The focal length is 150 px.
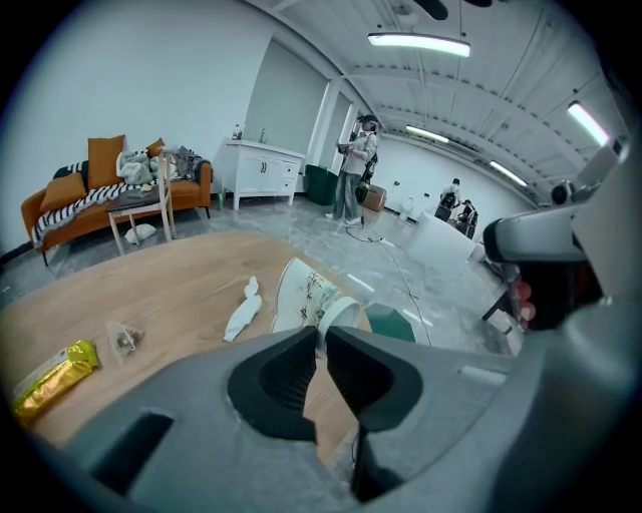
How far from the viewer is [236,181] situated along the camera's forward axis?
1511 mm

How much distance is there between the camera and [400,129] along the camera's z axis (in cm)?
396.9

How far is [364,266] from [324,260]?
391 millimetres

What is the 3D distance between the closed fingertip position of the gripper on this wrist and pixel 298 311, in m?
0.031

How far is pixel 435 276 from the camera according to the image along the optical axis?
63.58 inches

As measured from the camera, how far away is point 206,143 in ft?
4.296

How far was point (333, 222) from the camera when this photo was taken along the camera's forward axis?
2.163 meters

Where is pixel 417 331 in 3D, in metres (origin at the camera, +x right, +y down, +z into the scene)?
(0.645, 0.534, 0.831)

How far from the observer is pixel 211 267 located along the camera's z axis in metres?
0.276

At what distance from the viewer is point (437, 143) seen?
3407 mm

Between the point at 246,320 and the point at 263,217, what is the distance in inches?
65.00

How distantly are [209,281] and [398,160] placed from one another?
6106mm

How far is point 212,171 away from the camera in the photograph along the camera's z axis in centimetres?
113.7

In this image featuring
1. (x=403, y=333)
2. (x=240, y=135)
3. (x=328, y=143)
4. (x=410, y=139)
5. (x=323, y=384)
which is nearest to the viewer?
(x=323, y=384)

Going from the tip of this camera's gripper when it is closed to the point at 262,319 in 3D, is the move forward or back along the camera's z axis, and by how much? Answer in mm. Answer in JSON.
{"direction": "forward", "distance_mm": 112}

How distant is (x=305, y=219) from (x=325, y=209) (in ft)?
2.729

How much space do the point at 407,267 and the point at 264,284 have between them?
1741 millimetres

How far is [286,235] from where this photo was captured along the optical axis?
1.454m

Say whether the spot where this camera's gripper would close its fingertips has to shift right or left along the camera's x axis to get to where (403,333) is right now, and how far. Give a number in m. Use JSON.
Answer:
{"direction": "right", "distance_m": 0.315}

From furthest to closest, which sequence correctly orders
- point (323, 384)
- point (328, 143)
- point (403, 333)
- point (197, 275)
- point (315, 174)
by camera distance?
1. point (328, 143)
2. point (315, 174)
3. point (403, 333)
4. point (197, 275)
5. point (323, 384)

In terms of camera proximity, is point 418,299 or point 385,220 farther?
point 385,220

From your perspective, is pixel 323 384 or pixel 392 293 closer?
pixel 323 384

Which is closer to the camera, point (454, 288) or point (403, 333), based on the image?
point (403, 333)

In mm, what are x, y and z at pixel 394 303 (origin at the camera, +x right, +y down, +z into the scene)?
(552, 390, 1024)

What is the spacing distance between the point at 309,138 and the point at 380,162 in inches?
133.87

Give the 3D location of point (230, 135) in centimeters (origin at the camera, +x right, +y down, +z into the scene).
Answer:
(-114.0, -146.3, 147.8)

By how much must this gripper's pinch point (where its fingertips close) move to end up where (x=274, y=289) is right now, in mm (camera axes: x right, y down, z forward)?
(-97, 21, 172)
